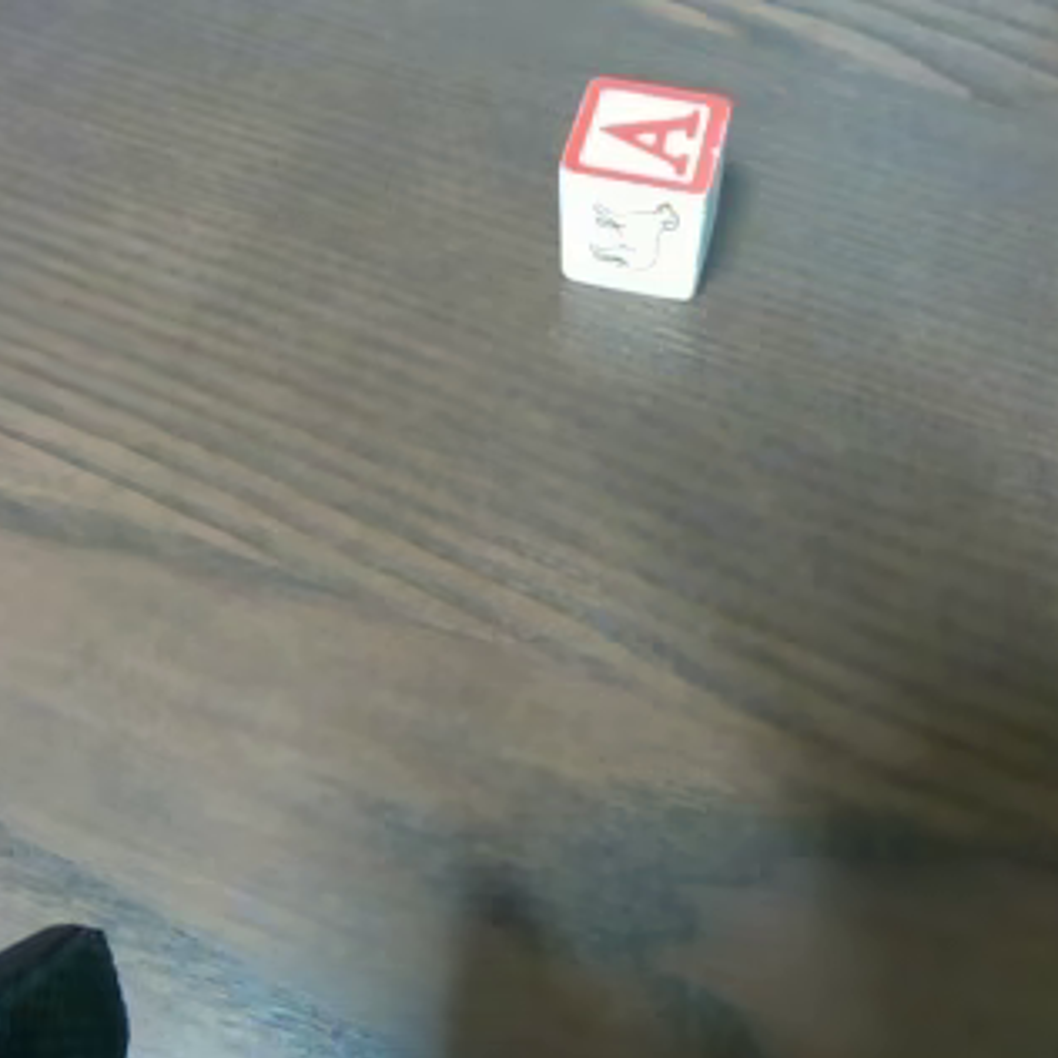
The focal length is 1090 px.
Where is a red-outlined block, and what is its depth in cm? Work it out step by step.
Location: (647, 135)
Edge pixels: (576, 121), (721, 147)
Size in pixels = sqrt((721 - 576)**2 + (147 - 121)**2) = 147 px
Physical size ~ 3.0 cm
Depth = focal length * physical size / size in pixels = 1090 * 3.0 / 147 = 22.2 cm
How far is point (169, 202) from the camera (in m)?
0.25
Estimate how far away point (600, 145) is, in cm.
21.9
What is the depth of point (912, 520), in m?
0.22
